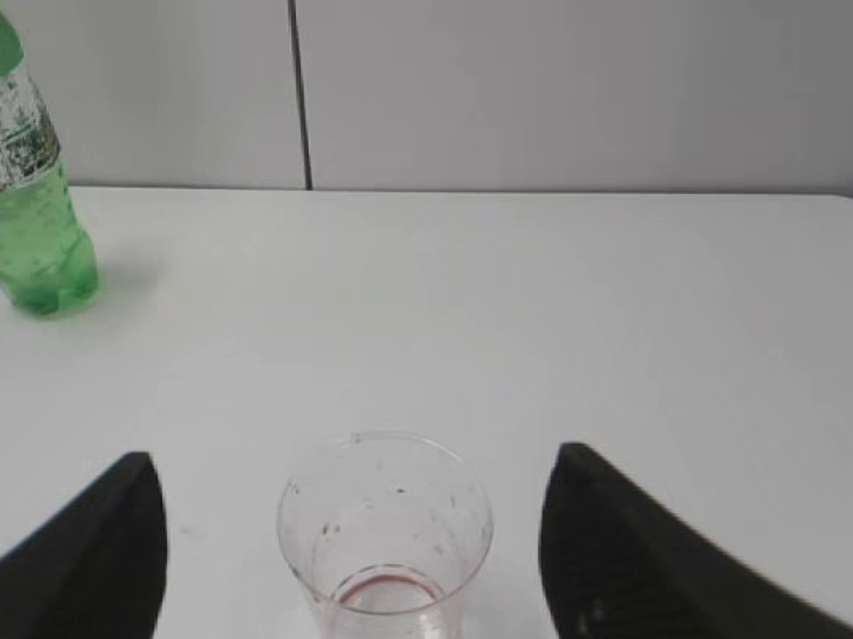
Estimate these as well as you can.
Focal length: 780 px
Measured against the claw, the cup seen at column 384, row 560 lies right.
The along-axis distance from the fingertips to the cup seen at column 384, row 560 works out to 18 centimeters.
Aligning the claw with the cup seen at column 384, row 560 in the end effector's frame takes 2 centimeters right and 16 centimeters down.
